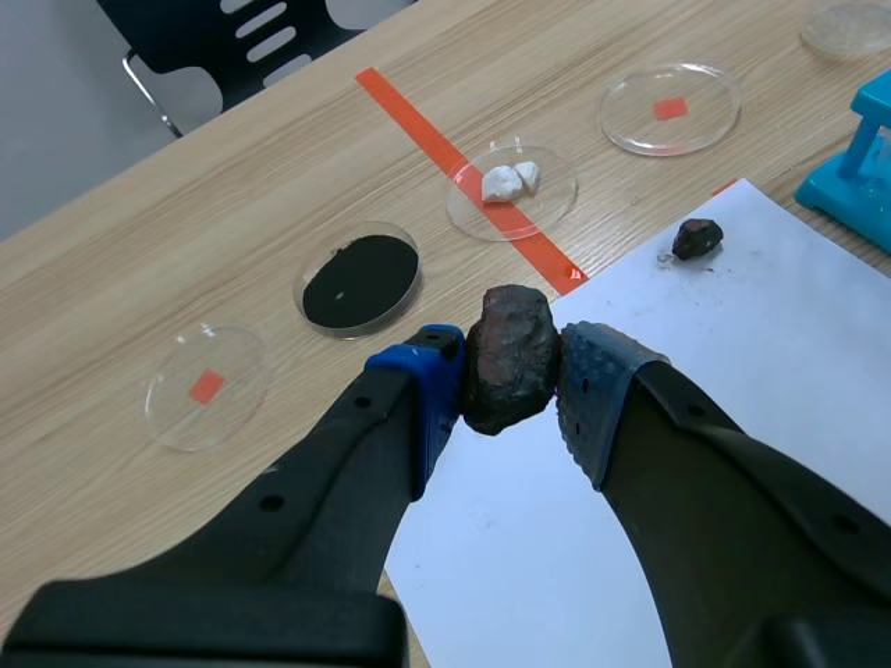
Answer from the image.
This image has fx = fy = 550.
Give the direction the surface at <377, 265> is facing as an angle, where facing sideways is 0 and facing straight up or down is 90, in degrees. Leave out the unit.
88
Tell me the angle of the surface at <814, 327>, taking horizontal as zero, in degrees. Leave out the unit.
0
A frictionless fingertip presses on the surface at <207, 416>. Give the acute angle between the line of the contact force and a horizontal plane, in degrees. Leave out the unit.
89
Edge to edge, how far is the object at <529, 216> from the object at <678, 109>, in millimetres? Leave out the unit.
36
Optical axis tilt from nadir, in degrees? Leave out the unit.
35
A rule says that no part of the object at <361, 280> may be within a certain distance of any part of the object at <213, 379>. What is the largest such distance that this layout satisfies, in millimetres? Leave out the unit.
31
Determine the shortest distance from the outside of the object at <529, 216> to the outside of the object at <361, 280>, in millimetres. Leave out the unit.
31
